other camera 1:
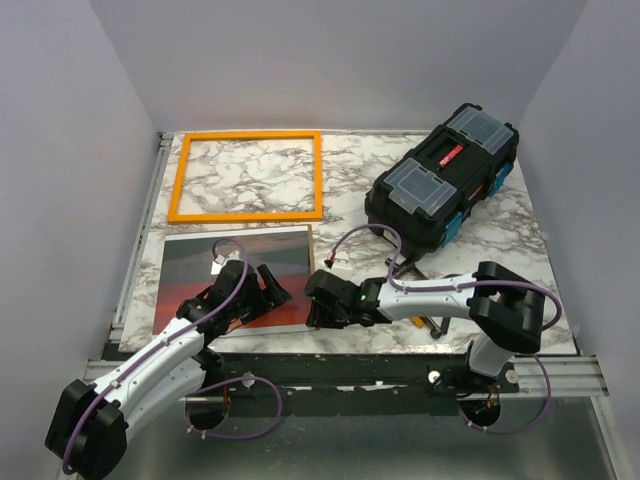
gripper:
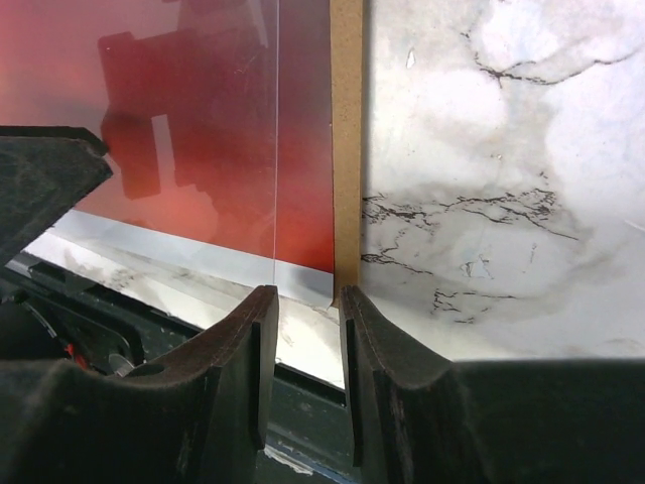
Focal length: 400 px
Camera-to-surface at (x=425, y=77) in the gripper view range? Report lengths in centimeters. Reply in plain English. About 11.3 cm.
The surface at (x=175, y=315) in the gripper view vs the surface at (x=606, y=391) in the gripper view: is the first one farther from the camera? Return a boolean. True
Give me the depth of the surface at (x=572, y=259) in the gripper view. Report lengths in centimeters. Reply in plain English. Looks like 11.8 cm.
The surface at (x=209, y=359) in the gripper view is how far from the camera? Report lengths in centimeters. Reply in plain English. Roughly 8.0 cm from the viewpoint.
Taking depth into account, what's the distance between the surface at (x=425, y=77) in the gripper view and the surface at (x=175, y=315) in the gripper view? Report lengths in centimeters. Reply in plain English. Roughly 18.6 cm.
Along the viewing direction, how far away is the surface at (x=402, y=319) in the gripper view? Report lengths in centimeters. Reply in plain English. That's 15.7 cm.
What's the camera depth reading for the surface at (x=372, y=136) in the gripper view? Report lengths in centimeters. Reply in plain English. Roughly 12.8 cm from the viewpoint.
